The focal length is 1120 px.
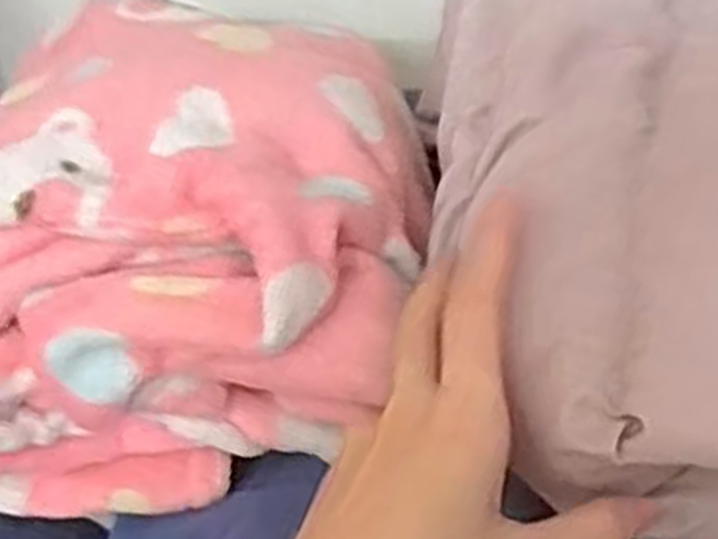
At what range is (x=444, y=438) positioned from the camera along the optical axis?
32.4 cm

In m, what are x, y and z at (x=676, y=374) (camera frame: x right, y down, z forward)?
(0.090, 0.030, 0.325)

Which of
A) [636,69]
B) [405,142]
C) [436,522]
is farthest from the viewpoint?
[405,142]

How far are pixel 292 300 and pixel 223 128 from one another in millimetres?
79

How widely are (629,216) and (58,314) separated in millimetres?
192

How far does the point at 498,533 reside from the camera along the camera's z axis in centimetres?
31.6

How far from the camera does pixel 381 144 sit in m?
0.444

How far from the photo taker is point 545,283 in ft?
1.187

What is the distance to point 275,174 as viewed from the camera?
39.3 cm

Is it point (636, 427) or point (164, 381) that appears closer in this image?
point (636, 427)

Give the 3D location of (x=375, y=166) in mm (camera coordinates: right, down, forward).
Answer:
(6, -39, 432)

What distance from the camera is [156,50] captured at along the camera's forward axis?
45.3 centimetres

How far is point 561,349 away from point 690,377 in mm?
38

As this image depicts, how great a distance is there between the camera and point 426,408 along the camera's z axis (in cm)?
33.4

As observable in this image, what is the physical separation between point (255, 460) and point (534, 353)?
0.139m

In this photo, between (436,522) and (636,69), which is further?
(636,69)

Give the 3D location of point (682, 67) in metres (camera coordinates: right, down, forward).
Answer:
(0.115, -0.071, 0.412)

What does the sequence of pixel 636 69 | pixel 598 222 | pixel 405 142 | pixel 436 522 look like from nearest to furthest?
pixel 436 522, pixel 598 222, pixel 636 69, pixel 405 142

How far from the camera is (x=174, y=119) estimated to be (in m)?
0.415

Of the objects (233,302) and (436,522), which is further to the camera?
(233,302)

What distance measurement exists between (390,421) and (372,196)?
0.107 m

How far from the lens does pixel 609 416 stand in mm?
325

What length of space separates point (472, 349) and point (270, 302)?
0.075m
